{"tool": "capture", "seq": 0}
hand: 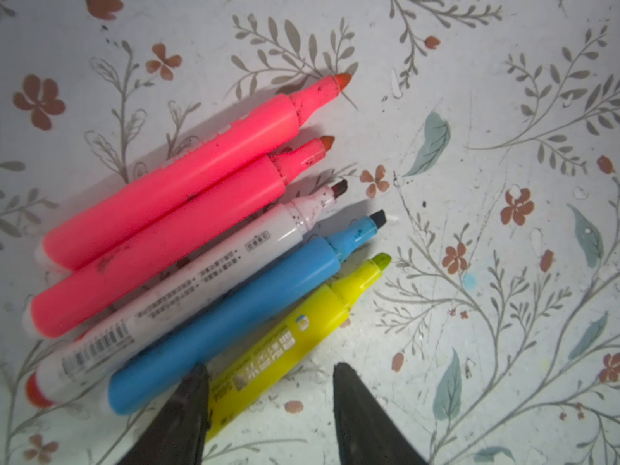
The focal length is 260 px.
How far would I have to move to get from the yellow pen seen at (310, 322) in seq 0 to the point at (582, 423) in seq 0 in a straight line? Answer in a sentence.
The actual distance between the yellow pen seen at (310, 322) in seq 0 and the point at (582, 423) in seq 0 is close to 156 mm.
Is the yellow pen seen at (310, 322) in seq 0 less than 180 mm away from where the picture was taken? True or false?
True
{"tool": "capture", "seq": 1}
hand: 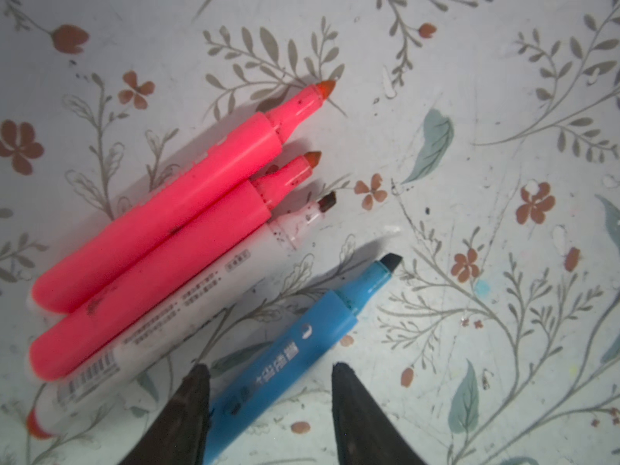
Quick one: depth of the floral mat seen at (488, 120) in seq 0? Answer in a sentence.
The distance between the lens and the floral mat seen at (488, 120) in seq 0 is 124 mm.
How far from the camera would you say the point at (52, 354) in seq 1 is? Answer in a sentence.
The camera depth at the point at (52, 354) in seq 1 is 76 mm.
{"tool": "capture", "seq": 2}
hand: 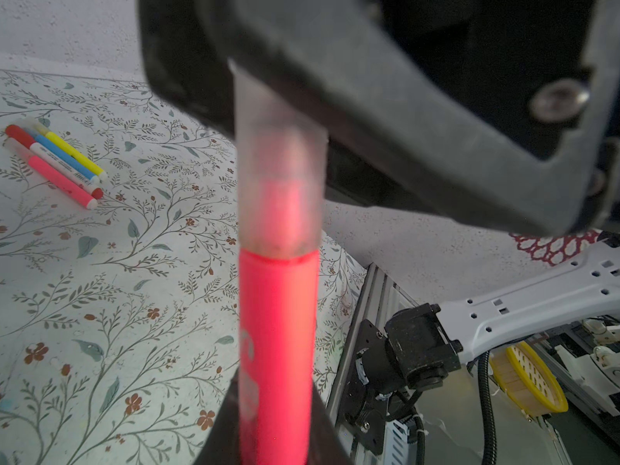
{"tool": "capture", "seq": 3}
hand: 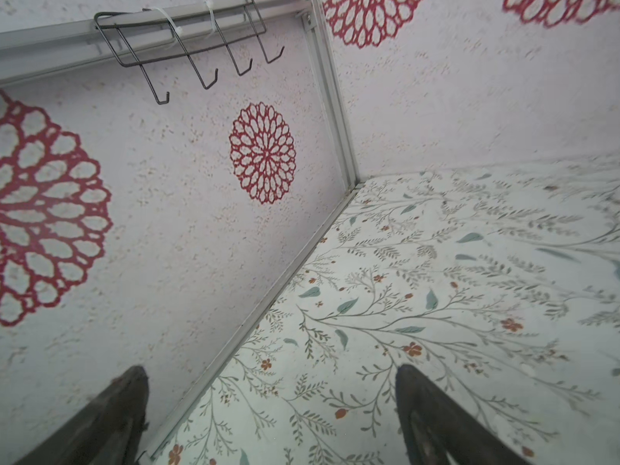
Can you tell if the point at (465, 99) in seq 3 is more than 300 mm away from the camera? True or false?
True
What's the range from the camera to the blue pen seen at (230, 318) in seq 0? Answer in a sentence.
The distance between the lens and the blue pen seen at (230, 318) in seq 0 is 91 mm.
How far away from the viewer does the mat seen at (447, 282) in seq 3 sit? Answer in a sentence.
Looking through the camera, the mat seen at (447, 282) in seq 3 is about 336 mm away.
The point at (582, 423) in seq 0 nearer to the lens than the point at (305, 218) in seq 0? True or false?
False
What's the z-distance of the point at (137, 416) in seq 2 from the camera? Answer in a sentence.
The point at (137, 416) in seq 2 appears at a camera distance of 226 mm.
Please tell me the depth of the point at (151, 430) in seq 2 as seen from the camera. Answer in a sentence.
The point at (151, 430) in seq 2 lies at roughly 227 mm from the camera.
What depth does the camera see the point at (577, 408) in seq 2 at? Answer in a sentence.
The camera sees the point at (577, 408) in seq 2 at a depth of 932 mm.
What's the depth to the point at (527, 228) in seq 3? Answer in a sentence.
Measured from the camera, the point at (527, 228) in seq 3 is 369 mm away.
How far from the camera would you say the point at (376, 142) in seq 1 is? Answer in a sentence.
Relative to the camera, the point at (376, 142) in seq 1 sits at a depth of 103 mm.
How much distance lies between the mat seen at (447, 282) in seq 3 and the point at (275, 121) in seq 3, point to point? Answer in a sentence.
The direct distance between the mat seen at (447, 282) in seq 3 and the point at (275, 121) in seq 3 works out to 373 mm.
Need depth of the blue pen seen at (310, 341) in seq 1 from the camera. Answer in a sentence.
The estimated depth of the blue pen seen at (310, 341) in seq 1 from the camera is 92 mm.
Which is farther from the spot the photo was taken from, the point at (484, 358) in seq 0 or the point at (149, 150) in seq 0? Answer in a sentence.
Of the point at (484, 358) in seq 0 and the point at (149, 150) in seq 0, the camera is farther from the point at (484, 358) in seq 0.
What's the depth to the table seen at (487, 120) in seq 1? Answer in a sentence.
The camera sees the table seen at (487, 120) in seq 1 at a depth of 111 mm.
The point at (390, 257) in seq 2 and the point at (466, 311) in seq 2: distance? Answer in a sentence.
Measured in 3D, the distance from the point at (390, 257) in seq 2 to the point at (466, 311) in seq 2 is 338 mm.
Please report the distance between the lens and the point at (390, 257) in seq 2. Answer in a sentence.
Seen from the camera, the point at (390, 257) in seq 2 lies at a depth of 700 mm.
